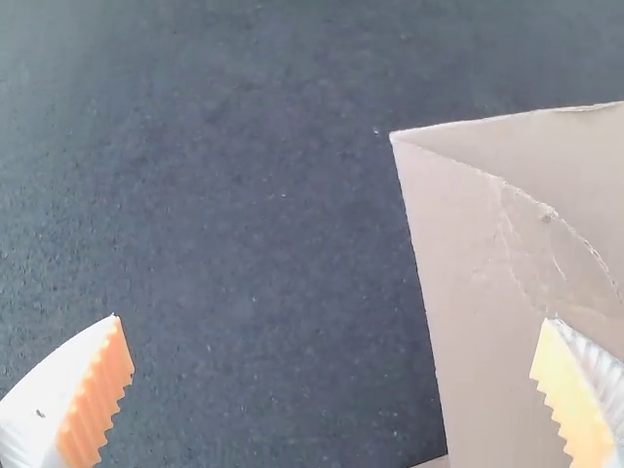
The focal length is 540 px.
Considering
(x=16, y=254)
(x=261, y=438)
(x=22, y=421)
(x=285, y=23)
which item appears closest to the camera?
(x=22, y=421)

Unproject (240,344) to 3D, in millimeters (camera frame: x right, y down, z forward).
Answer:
(-51, 54, 280)

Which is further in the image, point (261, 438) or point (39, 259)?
point (39, 259)

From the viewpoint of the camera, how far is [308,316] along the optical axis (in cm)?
28.9

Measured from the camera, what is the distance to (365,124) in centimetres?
34.0

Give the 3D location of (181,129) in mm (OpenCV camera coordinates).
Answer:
(-100, -74, 328)

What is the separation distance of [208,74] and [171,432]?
9.25 inches

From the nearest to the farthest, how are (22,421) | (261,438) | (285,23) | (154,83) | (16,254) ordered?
1. (22,421)
2. (261,438)
3. (16,254)
4. (154,83)
5. (285,23)

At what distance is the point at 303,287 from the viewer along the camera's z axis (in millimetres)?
295

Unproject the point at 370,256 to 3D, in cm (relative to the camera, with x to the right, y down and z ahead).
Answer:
(1.9, 0.7, 30.5)

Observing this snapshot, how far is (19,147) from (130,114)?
90 mm

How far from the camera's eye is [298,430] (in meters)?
0.26

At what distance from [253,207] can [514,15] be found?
0.927 ft

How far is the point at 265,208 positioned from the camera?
31.1cm

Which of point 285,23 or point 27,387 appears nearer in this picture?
point 27,387

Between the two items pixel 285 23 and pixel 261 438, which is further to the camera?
pixel 285 23

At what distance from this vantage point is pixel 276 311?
288 millimetres

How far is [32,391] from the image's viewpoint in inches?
3.69

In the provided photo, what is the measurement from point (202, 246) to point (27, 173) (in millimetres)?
145

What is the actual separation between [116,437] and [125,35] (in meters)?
0.29

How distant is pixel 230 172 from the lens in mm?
319

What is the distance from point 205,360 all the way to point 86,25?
0.960 ft

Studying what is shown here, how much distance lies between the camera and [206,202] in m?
0.31
